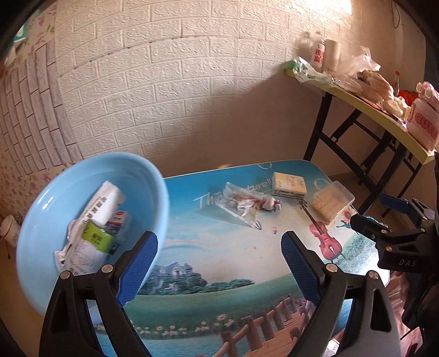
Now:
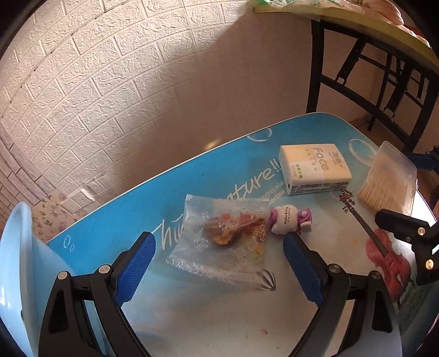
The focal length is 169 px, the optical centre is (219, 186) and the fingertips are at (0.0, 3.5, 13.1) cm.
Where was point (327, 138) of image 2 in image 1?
[301, 174]
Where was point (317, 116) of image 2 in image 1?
[301, 162]
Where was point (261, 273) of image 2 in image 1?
[255, 222]
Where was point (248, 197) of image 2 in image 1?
[254, 191]
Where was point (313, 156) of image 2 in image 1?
[288, 179]
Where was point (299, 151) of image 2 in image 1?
[282, 176]
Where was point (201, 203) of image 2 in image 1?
[233, 186]
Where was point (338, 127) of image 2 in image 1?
[312, 170]
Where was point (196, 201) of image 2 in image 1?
[231, 185]
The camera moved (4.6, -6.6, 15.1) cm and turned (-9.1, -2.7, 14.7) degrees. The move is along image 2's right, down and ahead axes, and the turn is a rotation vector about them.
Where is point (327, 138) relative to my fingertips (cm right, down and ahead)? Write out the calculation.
In image 1: (301, 174)
Lens distortion: too large to triangulate
Depth ≈ 17.6 cm
Right of the camera ≈ 13.8 cm
Down from the camera ≈ -6.0 cm
Offset = (right, down, depth) - fingertips = (13.8, -6.0, 17.6) - (0.0, 3.5, 13.1) = (13.8, -9.5, 4.5) cm
Is that point where the fingertips would close? no
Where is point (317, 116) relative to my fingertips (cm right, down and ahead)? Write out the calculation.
In image 1: (301, 162)
Lens distortion: too large to triangulate
Depth ≈ 20.6 cm
Right of the camera ≈ 14.8 cm
Down from the camera ≈ -10.4 cm
Offset = (right, down, depth) - fingertips = (14.8, -10.4, 20.6) - (0.0, 3.5, 13.1) = (14.8, -13.9, 7.5) cm
Is that point where the fingertips would close? no
